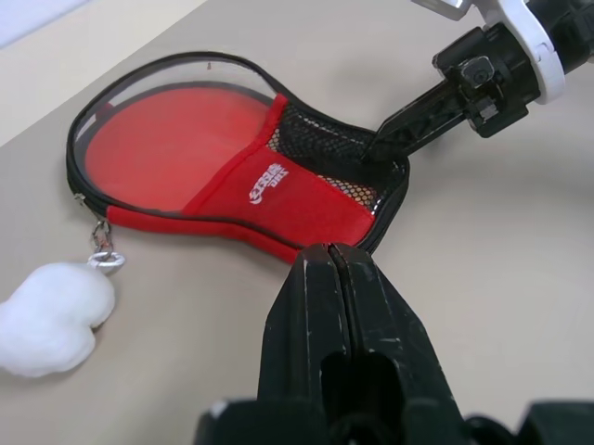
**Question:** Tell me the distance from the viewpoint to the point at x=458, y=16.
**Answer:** About 20.9cm

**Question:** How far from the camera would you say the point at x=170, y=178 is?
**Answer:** About 26.7cm

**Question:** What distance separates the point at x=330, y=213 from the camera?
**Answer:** About 22.9cm

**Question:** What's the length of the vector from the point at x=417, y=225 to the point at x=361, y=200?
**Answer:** About 3.9cm

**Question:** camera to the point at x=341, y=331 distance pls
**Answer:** About 6.3cm

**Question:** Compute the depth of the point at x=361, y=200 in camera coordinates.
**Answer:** About 23.5cm

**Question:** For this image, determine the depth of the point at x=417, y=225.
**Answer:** About 23.4cm

